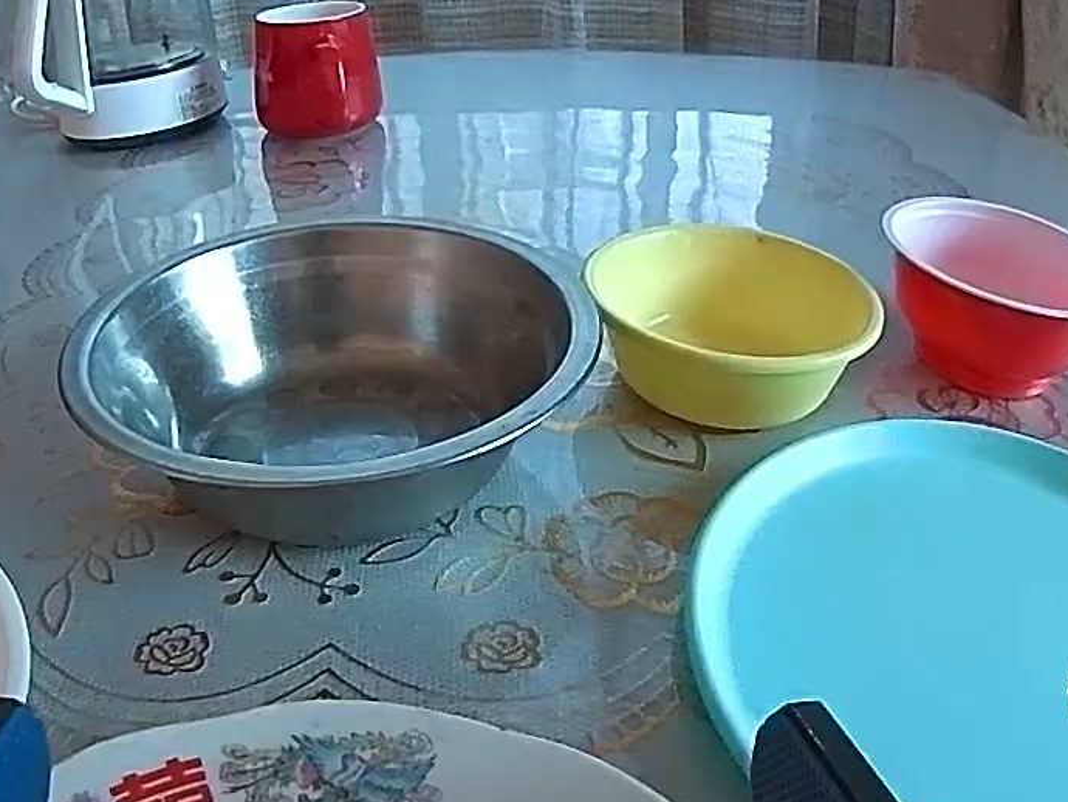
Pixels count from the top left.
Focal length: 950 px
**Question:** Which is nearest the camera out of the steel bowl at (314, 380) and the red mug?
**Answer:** Looks like the steel bowl.

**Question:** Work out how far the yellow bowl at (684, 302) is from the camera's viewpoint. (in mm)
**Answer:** It's about 385 mm away.

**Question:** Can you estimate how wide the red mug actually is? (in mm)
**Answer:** Probably around 85 mm.

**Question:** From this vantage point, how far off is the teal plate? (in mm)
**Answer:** The camera is 260 mm from the teal plate.

